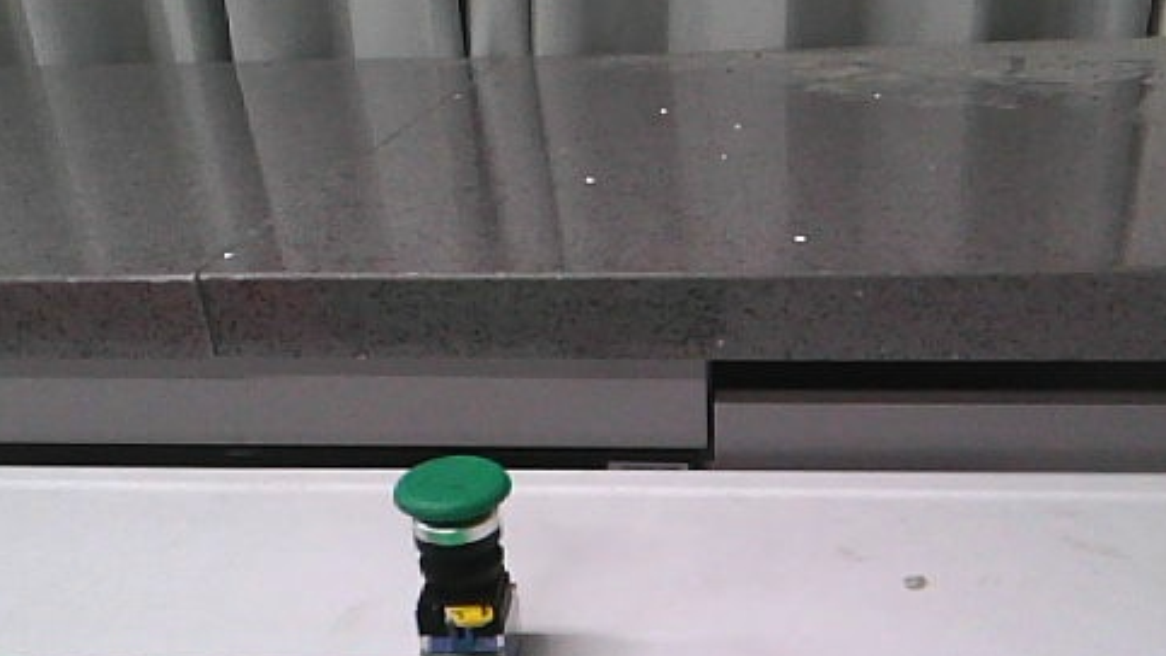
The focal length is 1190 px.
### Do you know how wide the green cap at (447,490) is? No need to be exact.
38 millimetres.

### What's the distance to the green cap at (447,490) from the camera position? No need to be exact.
389 millimetres.

